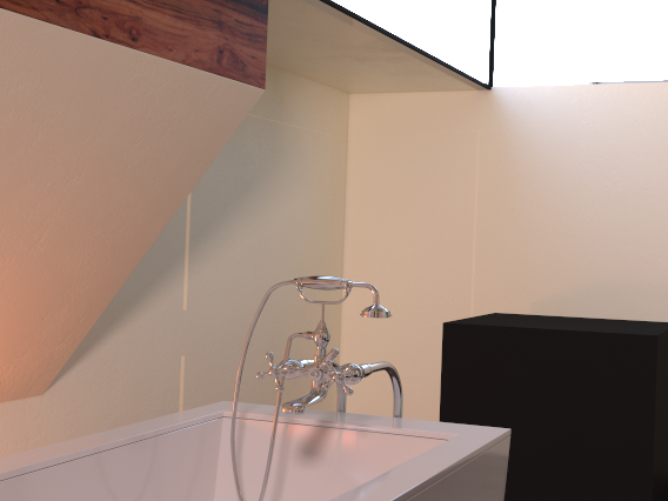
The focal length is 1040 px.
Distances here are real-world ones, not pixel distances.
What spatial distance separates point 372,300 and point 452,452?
344 cm

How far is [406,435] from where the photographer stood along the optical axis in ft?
8.14

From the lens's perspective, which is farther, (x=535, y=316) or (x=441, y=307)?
(x=441, y=307)

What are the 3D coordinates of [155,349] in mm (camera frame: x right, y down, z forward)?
(-696, 389, 4123)

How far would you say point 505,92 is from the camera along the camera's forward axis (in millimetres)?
5365

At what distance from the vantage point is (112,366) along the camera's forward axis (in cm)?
387

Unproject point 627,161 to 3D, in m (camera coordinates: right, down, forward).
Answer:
(1.45, -0.44, 5.09)

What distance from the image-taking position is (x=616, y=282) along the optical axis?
16.8ft

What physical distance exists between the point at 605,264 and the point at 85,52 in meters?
3.35

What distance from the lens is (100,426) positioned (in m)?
3.83

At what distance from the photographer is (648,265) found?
505 cm

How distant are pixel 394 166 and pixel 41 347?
2.73 metres

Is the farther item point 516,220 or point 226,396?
point 516,220

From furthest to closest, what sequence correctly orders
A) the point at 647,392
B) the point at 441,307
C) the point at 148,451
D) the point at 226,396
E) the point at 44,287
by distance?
the point at 441,307, the point at 226,396, the point at 647,392, the point at 44,287, the point at 148,451

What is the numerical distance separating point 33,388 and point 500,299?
2.66 m

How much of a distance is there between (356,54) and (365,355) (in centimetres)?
183

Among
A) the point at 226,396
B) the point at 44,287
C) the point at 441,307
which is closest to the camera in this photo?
the point at 44,287

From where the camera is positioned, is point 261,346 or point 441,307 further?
point 441,307

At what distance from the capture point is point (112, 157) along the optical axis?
283cm

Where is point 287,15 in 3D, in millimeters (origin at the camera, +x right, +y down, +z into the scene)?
(-168, -855, 3799)

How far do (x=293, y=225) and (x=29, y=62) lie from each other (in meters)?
2.88

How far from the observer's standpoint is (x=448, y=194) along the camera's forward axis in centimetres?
548

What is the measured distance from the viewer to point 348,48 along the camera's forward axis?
440 centimetres
